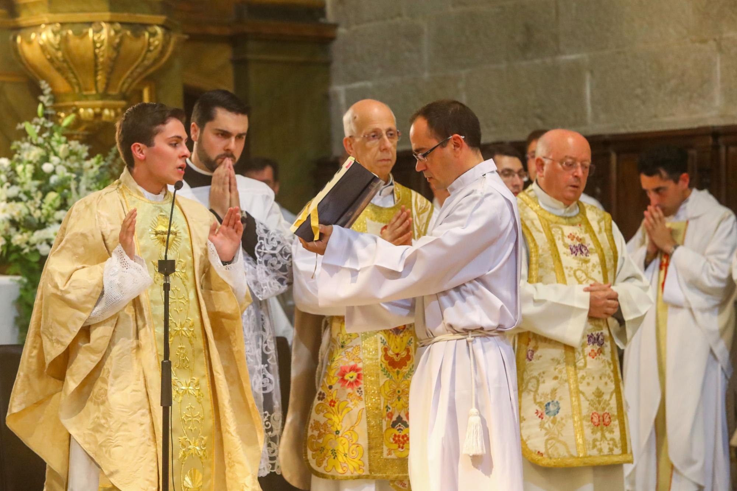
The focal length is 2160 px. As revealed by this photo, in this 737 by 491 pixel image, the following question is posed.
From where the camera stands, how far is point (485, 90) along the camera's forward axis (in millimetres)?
16391

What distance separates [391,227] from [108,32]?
4.92 metres

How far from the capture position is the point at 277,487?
1106 centimetres

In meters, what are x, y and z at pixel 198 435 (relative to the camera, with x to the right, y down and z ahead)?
(-0.63, 0.70, 7.97)

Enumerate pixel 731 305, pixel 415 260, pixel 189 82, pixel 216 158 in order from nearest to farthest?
1. pixel 415 260
2. pixel 216 158
3. pixel 731 305
4. pixel 189 82

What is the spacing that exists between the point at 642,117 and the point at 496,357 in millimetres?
7377

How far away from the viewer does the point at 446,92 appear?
55.1 ft

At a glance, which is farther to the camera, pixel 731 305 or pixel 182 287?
pixel 731 305

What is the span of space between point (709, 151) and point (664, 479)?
2.60 metres

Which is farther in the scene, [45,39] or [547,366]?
[45,39]

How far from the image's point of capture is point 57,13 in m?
12.9

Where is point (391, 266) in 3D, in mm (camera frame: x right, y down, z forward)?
(79, 74, 7512)

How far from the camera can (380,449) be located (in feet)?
29.1

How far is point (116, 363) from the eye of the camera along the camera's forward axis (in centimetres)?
757

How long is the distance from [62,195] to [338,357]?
299 cm

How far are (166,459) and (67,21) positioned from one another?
19.7ft

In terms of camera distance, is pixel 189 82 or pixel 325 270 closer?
pixel 325 270

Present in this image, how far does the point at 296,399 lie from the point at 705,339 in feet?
11.3

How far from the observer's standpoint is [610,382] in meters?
9.95

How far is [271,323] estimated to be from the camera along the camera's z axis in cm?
966

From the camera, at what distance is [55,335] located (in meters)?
7.44

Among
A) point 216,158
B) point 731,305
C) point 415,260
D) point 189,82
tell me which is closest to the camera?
point 415,260

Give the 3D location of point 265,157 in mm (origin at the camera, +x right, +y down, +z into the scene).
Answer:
(-793, -680, 16672)
